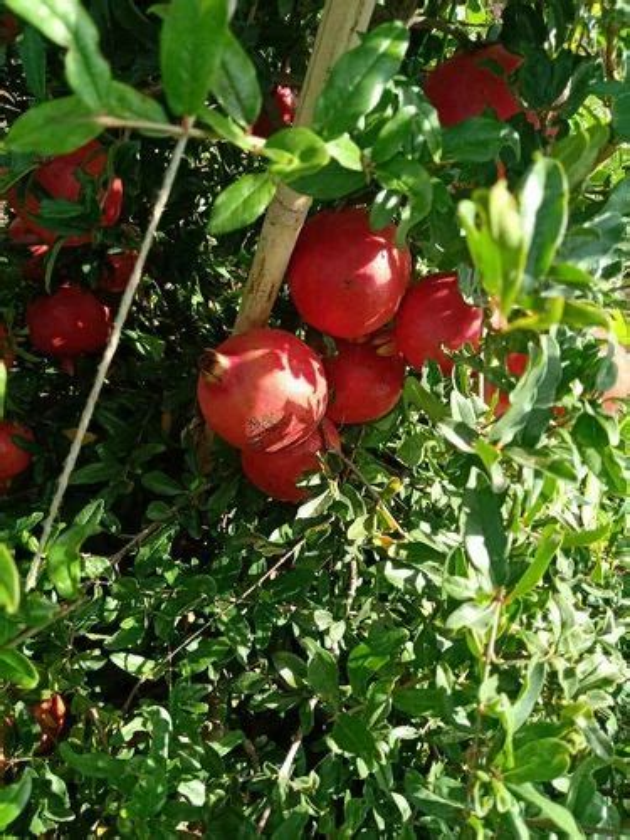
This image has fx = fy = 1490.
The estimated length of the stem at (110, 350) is 25.1cm.
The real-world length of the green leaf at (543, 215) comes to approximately 5.9cm.
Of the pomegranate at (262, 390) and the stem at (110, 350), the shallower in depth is the stem.
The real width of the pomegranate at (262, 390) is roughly 8.5cm.
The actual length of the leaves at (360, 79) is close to 7.0cm.
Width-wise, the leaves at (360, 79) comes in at 2.8cm.
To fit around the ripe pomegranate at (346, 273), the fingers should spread 8.6cm.
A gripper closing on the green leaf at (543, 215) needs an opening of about 2.1cm.
